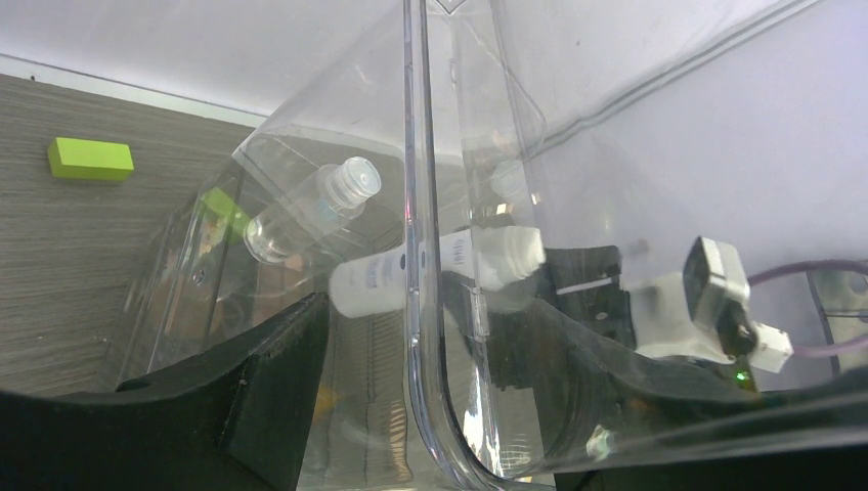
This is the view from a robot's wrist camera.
L/R offset to the green brick at (82, 159) (millimetres): 278 to the left
the green brick at (82, 159) observed depth (millimetres): 349
